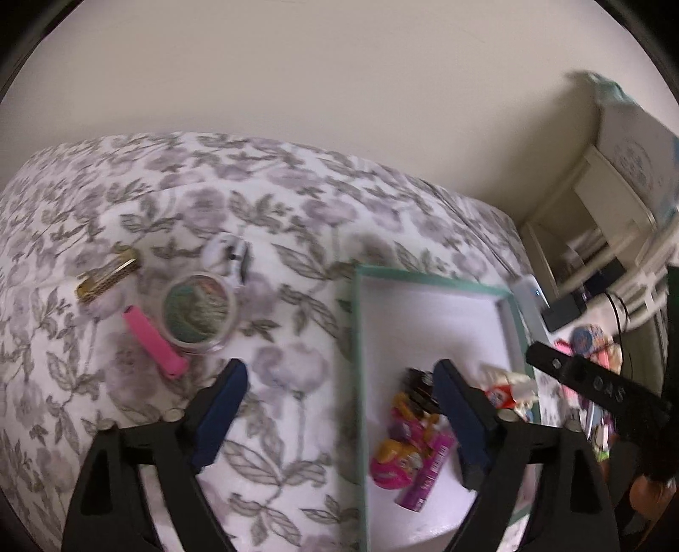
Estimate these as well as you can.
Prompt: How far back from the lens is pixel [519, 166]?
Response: ~40.0 cm

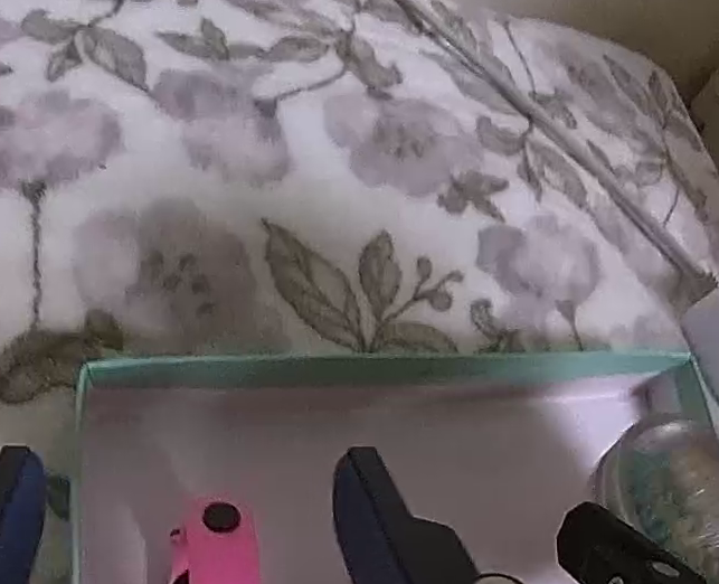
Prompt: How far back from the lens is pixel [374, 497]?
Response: ~10.3 cm

